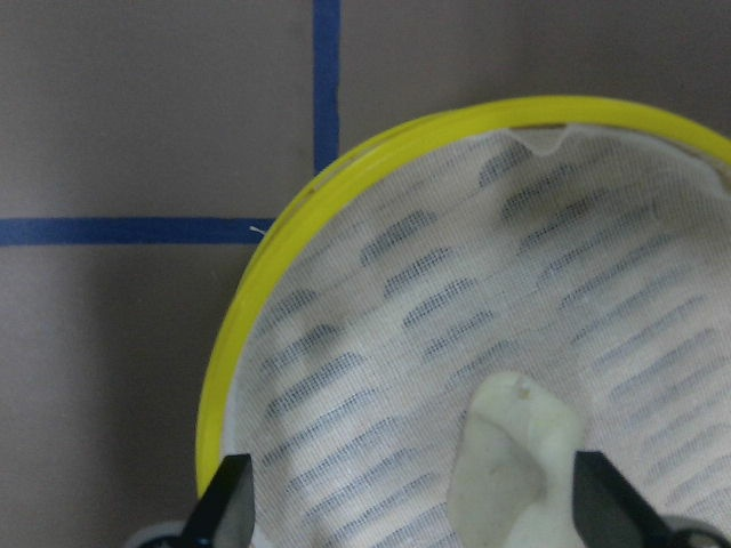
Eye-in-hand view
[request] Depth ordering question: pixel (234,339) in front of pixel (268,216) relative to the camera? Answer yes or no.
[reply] Yes.
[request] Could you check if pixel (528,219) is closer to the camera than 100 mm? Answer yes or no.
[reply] No.
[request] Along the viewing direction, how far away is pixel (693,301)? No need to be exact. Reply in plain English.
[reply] The camera is separated from pixel (693,301) by 201 mm.
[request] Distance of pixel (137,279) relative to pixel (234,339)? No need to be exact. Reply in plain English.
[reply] As the crow flies, pixel (234,339) to pixel (137,279) is 71 mm.
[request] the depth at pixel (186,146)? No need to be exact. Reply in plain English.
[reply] Looking through the camera, pixel (186,146) is about 194 mm away.
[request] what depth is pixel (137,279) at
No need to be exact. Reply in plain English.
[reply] From where the picture was taken, pixel (137,279) is about 202 mm away.
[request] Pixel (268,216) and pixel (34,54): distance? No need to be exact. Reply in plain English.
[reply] The distance from pixel (268,216) to pixel (34,54) is 97 mm.
